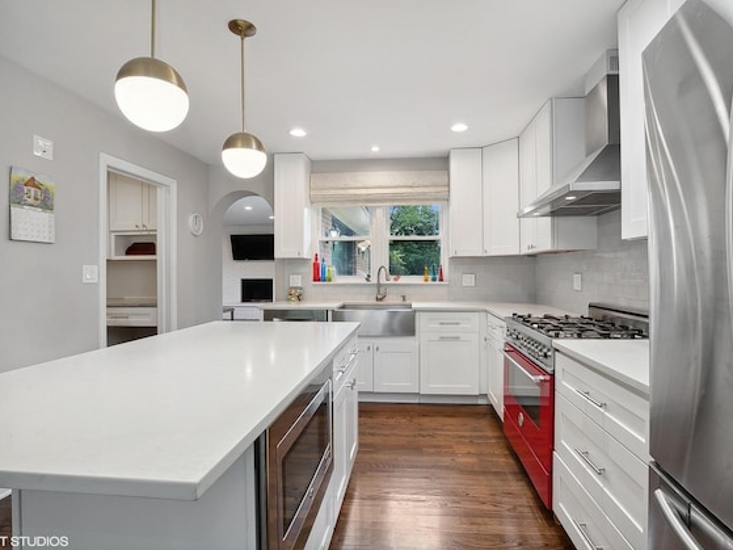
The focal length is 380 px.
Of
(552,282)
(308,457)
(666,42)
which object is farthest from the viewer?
(552,282)

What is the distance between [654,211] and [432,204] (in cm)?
324

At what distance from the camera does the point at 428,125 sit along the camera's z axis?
122 inches

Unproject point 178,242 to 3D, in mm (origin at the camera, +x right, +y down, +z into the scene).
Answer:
(-1879, -333, 3858)

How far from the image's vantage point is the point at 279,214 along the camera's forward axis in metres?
3.91

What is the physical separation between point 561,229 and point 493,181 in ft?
3.73

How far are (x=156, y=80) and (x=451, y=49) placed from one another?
1.51 metres

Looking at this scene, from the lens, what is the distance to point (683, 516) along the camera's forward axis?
32.6 inches

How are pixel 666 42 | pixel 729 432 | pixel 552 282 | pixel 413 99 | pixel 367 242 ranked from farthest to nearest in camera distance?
pixel 367 242 > pixel 552 282 > pixel 413 99 > pixel 666 42 > pixel 729 432

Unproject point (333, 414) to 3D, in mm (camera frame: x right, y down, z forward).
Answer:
(-140, 604, 1648)

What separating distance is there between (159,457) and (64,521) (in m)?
0.35

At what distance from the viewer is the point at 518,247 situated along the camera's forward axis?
10.7 ft

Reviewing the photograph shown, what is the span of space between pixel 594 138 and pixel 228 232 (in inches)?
329

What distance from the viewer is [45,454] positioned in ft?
2.30

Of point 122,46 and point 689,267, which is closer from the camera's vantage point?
point 689,267

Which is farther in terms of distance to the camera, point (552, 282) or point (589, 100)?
point (552, 282)

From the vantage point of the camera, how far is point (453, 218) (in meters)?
3.72

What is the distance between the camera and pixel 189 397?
992 mm

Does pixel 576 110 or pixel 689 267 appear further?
pixel 576 110

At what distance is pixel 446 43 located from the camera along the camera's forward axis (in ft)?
6.49

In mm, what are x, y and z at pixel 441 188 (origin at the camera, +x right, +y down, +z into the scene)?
(792, -913, 3921)

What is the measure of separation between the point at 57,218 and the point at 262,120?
1562 millimetres

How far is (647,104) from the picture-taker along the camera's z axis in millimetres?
944
